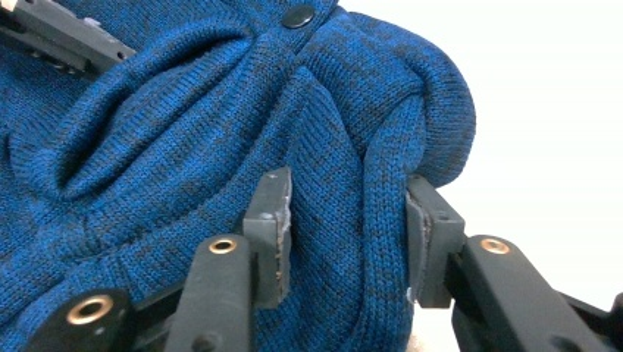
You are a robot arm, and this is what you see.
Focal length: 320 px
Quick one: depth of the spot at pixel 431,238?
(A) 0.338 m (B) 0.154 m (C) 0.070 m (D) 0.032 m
C
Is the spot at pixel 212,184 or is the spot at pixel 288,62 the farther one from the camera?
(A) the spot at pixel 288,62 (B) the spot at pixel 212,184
A
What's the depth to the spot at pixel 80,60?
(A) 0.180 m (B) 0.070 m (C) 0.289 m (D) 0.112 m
D
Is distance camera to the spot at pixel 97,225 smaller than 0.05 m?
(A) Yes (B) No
B
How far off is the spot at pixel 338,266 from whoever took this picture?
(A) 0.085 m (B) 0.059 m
A
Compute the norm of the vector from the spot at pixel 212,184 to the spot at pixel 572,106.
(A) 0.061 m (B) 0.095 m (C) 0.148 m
C
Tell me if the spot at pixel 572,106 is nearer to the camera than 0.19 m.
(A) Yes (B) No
A
